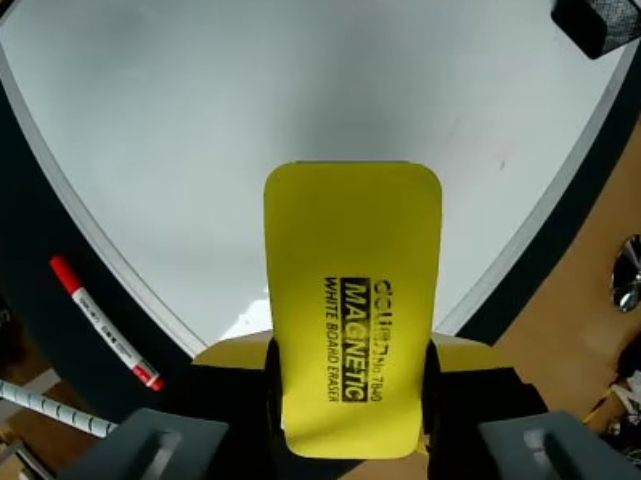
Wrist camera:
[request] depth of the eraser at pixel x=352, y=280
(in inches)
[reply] 3.4 inches
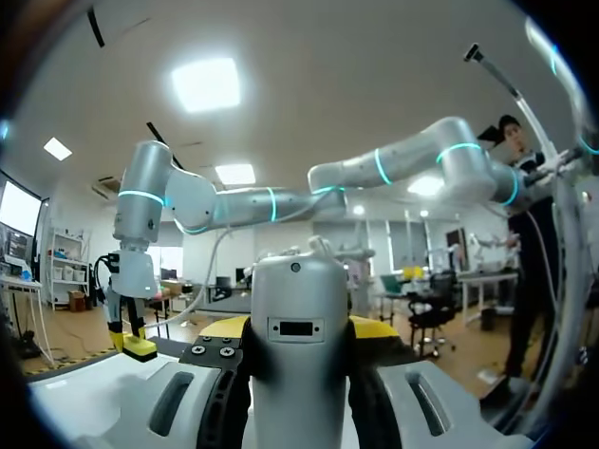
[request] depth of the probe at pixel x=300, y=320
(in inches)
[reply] 3.0 inches
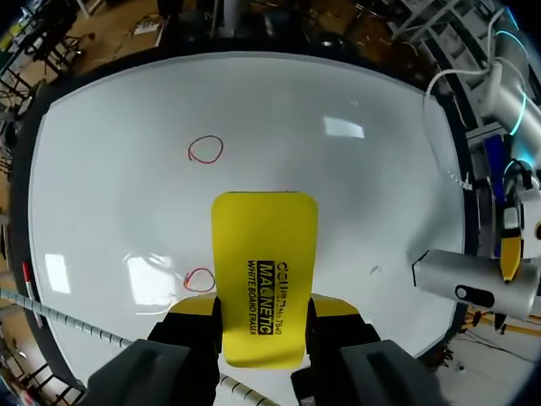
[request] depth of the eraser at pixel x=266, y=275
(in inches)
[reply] 3.5 inches
